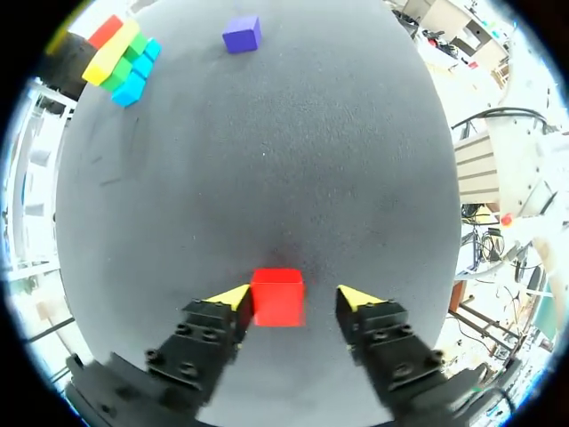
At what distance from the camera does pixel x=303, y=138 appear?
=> Looks like 5.0 inches.
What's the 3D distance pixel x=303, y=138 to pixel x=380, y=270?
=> Straight line: 4.5 inches.
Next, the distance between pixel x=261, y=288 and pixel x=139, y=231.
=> Roughly 5.1 inches.
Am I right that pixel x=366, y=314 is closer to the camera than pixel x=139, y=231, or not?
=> Yes
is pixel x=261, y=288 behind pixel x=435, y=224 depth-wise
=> No
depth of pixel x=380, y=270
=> It's about 5.0 inches away.
